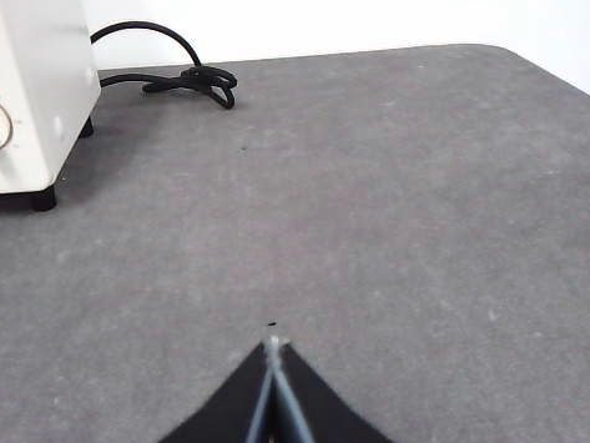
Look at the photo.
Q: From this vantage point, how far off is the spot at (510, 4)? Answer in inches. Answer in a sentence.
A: In this image, the depth of the spot at (510, 4) is roughly 29.9 inches.
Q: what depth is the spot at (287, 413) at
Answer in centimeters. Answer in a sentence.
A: The camera sees the spot at (287, 413) at a depth of 10.0 centimeters.
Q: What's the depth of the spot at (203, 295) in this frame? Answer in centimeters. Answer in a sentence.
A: The spot at (203, 295) has a depth from the camera of 33.5 centimeters.
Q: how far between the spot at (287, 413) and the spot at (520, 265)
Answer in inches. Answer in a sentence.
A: Measured in 3D, the distance from the spot at (287, 413) to the spot at (520, 265) is 11.6 inches.
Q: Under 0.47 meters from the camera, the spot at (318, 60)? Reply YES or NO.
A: NO
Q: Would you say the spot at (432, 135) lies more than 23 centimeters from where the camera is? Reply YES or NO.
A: YES
